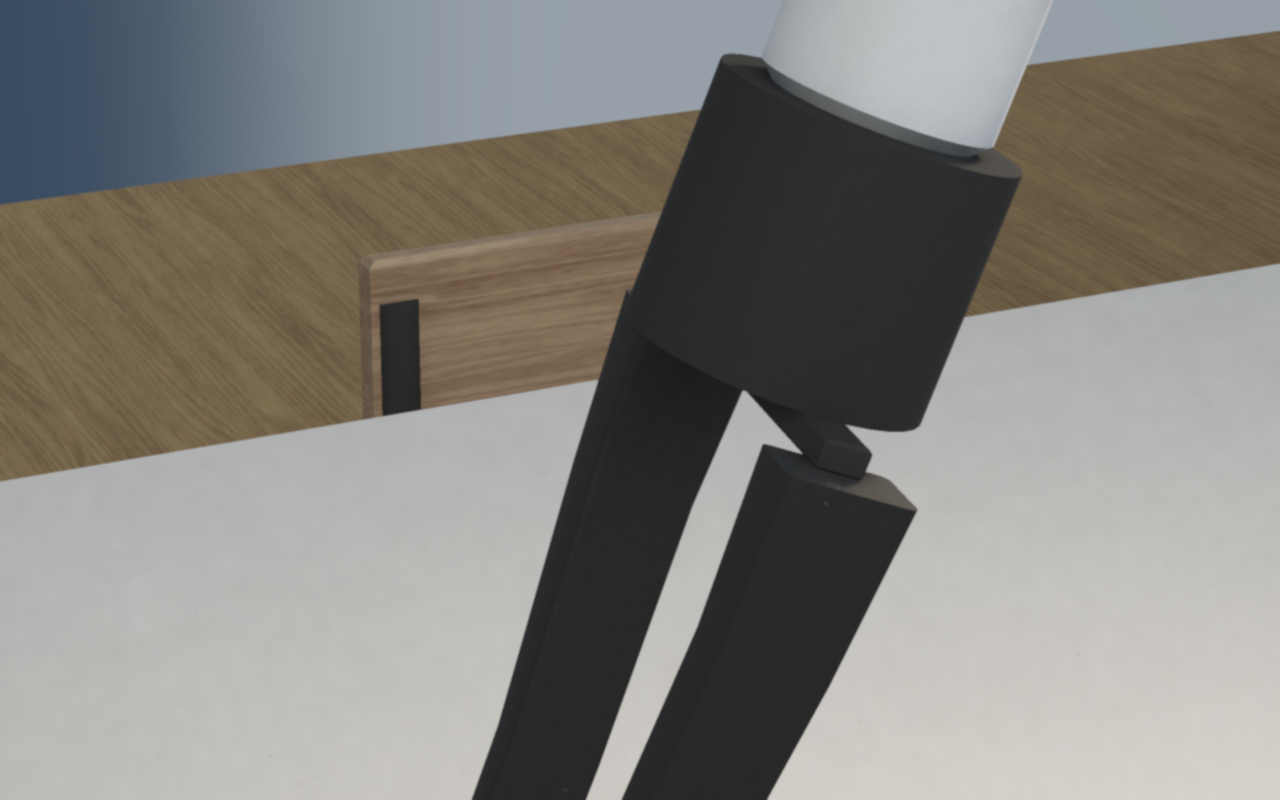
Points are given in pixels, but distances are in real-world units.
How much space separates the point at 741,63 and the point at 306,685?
0.921 meters

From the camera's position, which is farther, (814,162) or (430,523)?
(430,523)

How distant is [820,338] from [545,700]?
0.122 metres

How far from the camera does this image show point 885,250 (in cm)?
59.9

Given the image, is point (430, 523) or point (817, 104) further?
point (430, 523)

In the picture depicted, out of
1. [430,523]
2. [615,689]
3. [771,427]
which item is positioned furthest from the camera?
[771,427]

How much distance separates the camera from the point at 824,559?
0.592 metres

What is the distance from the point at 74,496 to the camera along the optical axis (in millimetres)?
1705

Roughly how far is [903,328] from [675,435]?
0.084 m

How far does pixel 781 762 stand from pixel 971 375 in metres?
1.272

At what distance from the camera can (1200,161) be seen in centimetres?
513.6

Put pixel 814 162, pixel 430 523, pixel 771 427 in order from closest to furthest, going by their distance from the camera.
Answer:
pixel 814 162 → pixel 430 523 → pixel 771 427

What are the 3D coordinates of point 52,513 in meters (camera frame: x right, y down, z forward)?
(-0.304, 0.059, 1.684)

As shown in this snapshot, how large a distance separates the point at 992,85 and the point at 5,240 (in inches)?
168.47

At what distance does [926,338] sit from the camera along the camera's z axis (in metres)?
0.612

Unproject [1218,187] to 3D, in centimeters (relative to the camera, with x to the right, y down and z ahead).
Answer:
(89.2, -32.8, 501.7)

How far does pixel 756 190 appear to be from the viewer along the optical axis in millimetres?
601

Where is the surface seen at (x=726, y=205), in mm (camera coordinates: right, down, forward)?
(16, -36, 605)

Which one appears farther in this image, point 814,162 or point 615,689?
point 615,689

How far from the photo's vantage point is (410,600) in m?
1.591

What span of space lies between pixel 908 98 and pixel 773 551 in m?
0.087

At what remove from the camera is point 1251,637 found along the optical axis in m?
1.558

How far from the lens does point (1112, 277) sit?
4.640 m
